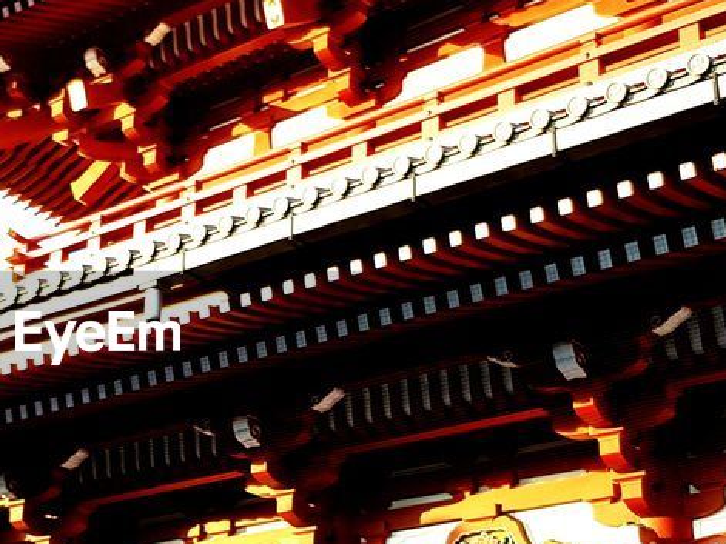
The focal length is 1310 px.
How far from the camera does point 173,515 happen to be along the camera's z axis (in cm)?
1026

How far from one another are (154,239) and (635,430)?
324 centimetres

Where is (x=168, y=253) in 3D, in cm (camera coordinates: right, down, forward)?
(-120, -11, 799)

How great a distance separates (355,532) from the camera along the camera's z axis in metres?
9.30

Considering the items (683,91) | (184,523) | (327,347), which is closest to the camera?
(683,91)

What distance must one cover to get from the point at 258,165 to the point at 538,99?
237cm

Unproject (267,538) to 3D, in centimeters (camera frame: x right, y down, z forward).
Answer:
(-72, 200, 970)

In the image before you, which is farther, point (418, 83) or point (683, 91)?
point (418, 83)

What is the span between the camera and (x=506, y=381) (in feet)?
27.0

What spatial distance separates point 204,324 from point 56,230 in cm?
314

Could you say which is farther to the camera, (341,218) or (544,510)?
(544,510)

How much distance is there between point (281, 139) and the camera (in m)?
10.8

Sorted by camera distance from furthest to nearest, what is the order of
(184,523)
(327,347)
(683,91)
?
(184,523) → (327,347) → (683,91)

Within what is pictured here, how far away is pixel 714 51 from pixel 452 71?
394cm

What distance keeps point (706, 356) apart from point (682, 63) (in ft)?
6.45

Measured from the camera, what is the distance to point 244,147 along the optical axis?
10984mm

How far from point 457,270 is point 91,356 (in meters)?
2.52

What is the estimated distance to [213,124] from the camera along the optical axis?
37.1 ft

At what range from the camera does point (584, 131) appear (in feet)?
21.7

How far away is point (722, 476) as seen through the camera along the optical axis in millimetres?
8229

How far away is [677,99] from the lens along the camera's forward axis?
251 inches

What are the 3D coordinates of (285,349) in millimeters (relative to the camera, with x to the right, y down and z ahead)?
(-486, 484, 8144)

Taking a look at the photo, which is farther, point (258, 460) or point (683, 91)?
point (258, 460)
